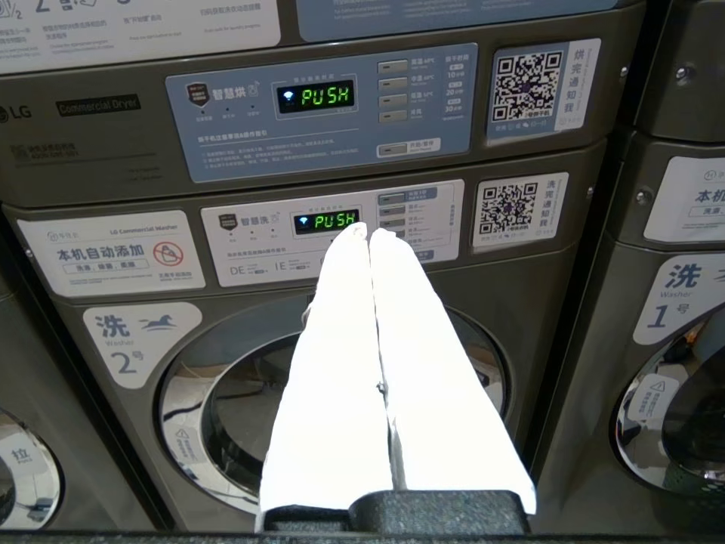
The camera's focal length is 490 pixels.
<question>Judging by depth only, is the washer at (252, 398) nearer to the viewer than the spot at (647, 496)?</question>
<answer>yes</answer>
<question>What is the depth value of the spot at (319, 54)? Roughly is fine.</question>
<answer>~43 cm</answer>
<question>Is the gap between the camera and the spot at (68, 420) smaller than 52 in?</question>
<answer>yes</answer>
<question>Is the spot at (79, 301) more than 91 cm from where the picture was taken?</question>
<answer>no</answer>
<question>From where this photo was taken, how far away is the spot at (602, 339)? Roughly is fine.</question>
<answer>~72 cm</answer>
